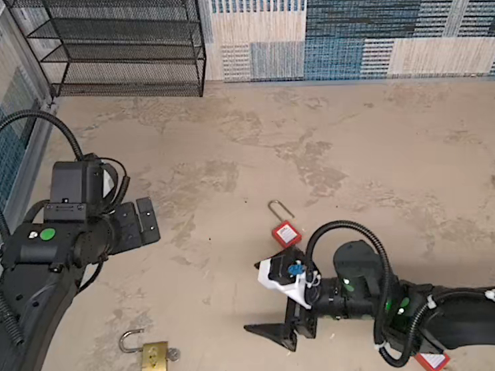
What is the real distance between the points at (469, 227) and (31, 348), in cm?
80.7
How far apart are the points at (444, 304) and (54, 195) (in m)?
0.48
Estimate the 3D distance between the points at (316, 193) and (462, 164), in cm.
33.1
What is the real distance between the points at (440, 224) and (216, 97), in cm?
58.7
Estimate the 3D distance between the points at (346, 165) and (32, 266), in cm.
70.3
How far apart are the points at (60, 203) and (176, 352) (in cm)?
38.1
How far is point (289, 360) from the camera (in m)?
0.83
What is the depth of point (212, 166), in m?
1.08
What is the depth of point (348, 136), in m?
1.14
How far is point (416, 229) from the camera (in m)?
0.99
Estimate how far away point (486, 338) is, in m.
0.57
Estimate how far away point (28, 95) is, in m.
1.20
